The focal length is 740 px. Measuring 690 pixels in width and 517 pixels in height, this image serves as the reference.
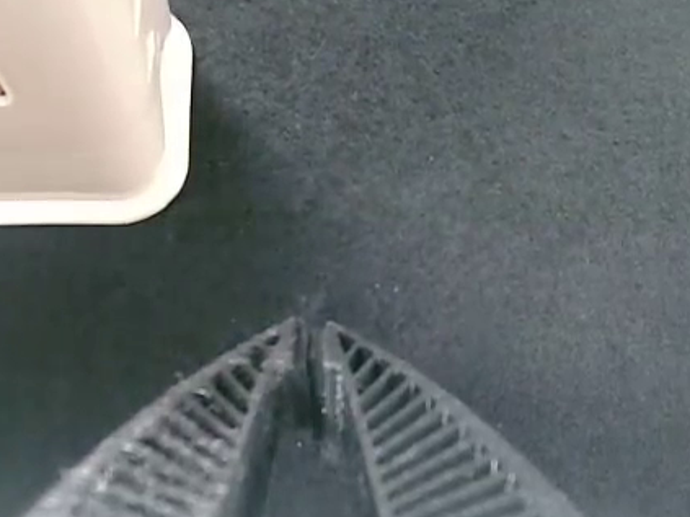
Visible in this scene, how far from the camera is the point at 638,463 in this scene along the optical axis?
0.184 meters

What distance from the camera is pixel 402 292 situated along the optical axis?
19.5cm

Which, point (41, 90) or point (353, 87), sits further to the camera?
point (353, 87)

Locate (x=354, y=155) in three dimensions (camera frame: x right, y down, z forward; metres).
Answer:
(0.003, -0.029, 0.208)

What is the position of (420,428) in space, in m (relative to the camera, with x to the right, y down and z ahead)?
(0.011, 0.024, 0.106)

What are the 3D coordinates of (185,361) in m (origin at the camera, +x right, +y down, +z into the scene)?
(-0.039, 0.025, 0.185)

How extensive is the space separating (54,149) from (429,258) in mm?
97

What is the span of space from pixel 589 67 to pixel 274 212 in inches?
4.22

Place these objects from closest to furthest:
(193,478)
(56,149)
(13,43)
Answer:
(193,478) → (13,43) → (56,149)

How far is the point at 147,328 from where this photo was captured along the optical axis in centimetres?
18.8

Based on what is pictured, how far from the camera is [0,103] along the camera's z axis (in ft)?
0.495

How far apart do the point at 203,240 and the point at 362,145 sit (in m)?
0.052

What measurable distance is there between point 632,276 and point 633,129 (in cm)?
4.6

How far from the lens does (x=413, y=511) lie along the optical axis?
9.2 centimetres

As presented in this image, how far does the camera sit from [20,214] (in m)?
0.194

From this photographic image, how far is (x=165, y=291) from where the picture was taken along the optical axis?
19.1cm

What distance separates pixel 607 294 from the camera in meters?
0.199

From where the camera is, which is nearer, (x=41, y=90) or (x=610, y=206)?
(x=41, y=90)

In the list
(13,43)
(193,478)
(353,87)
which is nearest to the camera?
(193,478)

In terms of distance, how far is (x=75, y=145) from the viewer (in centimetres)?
16.8

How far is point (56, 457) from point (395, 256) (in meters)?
0.096

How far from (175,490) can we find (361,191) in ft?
0.406

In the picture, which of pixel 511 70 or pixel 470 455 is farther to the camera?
pixel 511 70
